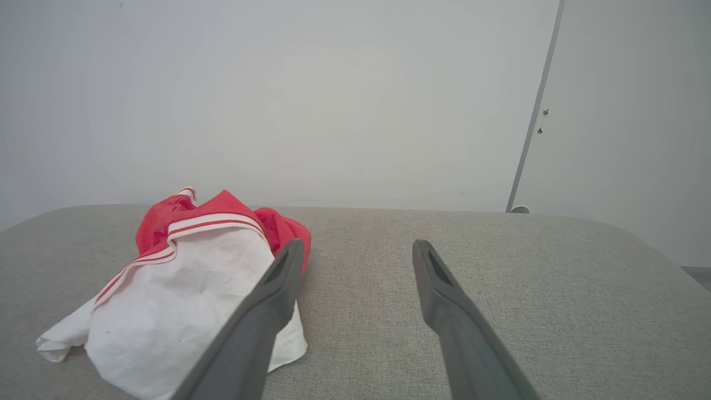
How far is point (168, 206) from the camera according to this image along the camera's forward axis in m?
0.235

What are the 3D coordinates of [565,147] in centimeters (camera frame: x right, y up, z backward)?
(44.9, 11.0, -58.1)

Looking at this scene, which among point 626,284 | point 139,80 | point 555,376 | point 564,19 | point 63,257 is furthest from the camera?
point 139,80

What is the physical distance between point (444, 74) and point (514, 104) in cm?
14.1

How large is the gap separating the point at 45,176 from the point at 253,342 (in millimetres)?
989

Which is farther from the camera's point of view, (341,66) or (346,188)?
(346,188)

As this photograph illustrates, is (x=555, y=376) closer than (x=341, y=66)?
Yes

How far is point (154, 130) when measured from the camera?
0.589m

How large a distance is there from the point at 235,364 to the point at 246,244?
16.1 cm

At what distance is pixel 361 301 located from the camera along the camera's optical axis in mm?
263

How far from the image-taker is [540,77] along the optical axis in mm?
477

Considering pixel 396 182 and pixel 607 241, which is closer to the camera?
pixel 607 241

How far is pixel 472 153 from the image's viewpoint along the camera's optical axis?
1.800 ft

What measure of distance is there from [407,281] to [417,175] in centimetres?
33.4

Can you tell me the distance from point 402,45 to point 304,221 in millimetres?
346

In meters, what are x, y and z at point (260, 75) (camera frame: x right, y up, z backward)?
(-0.179, 0.233, -0.519)

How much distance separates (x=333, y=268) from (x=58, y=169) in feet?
2.692

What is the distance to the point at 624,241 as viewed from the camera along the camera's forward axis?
0.354 meters

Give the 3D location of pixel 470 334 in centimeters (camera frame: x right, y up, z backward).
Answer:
(2.8, -3.3, -6.8)

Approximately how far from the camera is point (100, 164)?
25.31 inches

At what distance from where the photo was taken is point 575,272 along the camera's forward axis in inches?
11.65

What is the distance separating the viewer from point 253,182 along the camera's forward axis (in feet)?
2.046

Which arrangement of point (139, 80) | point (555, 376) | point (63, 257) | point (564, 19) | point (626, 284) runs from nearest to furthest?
point (555, 376), point (626, 284), point (63, 257), point (564, 19), point (139, 80)
